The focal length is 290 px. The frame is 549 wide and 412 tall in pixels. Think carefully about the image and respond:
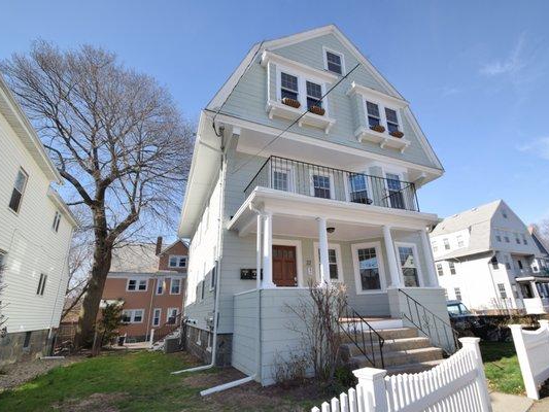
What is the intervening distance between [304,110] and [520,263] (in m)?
33.3

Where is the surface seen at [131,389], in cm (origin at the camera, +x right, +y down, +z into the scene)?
(-322, 416, 674)

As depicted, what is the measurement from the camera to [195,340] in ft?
38.7

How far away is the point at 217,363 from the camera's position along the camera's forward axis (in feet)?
27.0

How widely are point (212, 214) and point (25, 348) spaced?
10421 mm

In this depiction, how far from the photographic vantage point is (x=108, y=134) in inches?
684

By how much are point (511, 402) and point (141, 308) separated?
32350mm

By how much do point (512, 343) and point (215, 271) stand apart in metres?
11.3

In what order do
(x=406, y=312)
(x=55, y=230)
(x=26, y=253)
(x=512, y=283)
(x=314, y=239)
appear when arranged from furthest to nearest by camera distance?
(x=512, y=283) → (x=55, y=230) → (x=26, y=253) → (x=314, y=239) → (x=406, y=312)

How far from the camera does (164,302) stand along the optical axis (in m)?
31.5

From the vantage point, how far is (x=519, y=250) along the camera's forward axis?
29865mm

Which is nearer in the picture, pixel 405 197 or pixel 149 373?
pixel 149 373

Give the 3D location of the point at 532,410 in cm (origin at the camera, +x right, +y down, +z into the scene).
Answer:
(408, 324, 448)

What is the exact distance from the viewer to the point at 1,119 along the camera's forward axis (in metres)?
9.78

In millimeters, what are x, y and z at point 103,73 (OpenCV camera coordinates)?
(-9745, -7575, 17123)

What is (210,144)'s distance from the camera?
10.5 metres

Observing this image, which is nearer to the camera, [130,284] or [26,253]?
[26,253]

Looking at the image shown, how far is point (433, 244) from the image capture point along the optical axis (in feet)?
110

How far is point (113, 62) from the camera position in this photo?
17356 millimetres

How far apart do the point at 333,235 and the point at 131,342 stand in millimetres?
27367

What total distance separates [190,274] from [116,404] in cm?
1337

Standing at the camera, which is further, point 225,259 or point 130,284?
point 130,284

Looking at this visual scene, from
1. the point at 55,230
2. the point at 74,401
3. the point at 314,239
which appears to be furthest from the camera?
the point at 55,230
